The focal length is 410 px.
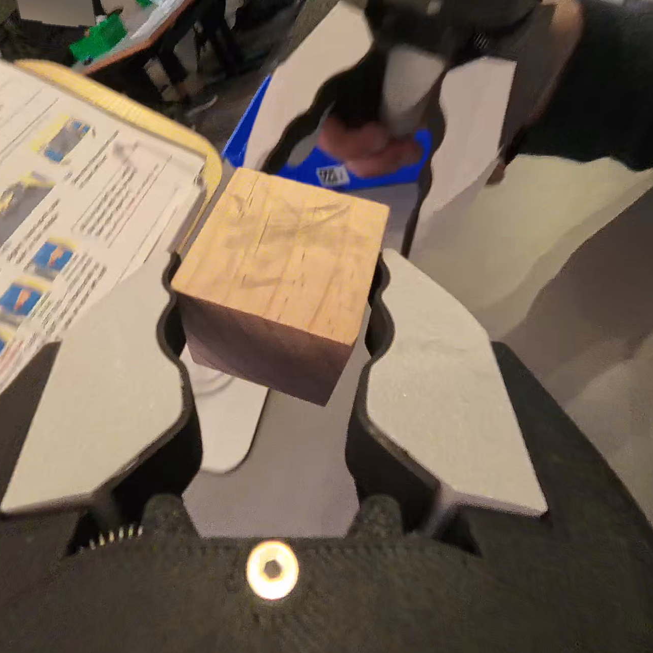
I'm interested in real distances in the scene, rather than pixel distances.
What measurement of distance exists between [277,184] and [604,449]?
0.31 metres

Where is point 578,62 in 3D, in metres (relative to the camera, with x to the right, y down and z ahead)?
(0.156, -0.169, 0.265)

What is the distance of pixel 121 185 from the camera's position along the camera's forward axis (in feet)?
1.12

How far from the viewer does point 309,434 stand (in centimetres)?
38.9

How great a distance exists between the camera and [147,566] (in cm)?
5.0

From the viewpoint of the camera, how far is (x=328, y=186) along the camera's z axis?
560 millimetres

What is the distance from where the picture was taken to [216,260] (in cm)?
10.7

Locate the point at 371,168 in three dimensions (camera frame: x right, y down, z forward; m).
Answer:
(0.025, -0.101, 0.251)

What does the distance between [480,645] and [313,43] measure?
19.7cm

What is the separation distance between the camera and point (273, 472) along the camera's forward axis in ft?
1.25

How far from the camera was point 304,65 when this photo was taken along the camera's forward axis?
165 millimetres

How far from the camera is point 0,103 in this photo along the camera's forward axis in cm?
31.8

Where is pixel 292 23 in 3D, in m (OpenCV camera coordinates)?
(-0.307, -2.565, 3.171)

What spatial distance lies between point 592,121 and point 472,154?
20.0 centimetres

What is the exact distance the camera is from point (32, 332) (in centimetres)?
27.2

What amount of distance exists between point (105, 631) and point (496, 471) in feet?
0.19
